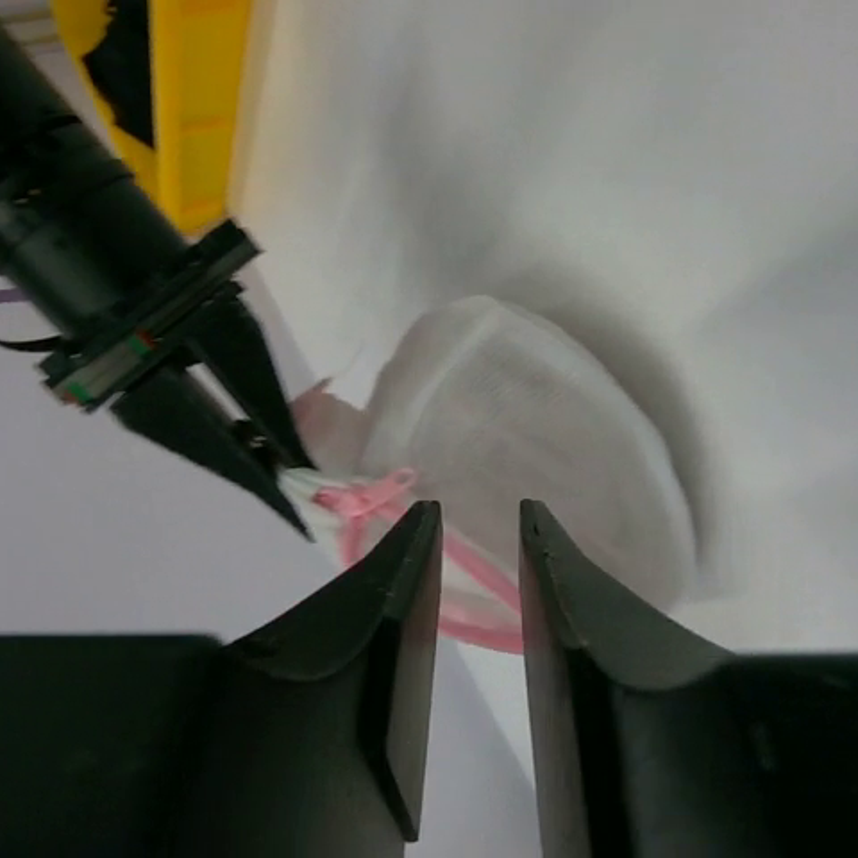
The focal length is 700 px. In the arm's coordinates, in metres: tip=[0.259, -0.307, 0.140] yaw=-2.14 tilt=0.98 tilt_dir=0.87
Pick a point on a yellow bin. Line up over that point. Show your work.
Yellow bin: at (197, 34)
Going straight down, the gripper lands at: (834, 330)
Error right in the picture ~ -0.414 m
Error up in the picture ~ 0.003 m
Picture right, in the arm's axes = (cos(yaw), sin(yaw)) = (cos(-2.14), sin(-2.14)) = (-0.539, -0.842)
Picture up, in the arm's axes = (-sin(yaw), cos(yaw)) = (0.842, -0.539)
Move = error right * picture right + error up * picture up = -0.414 * (-0.539, -0.842) + 0.003 * (0.842, -0.539) = (0.226, 0.347) m
Target = tip + move = (0.259, -0.307) + (0.226, 0.347) = (0.485, 0.040) m
Distance to move = sqrt(0.226**2 + 0.347**2) = 0.414 m
Already lined up (within 0.02 m)? 0.414 >= 0.02, so no
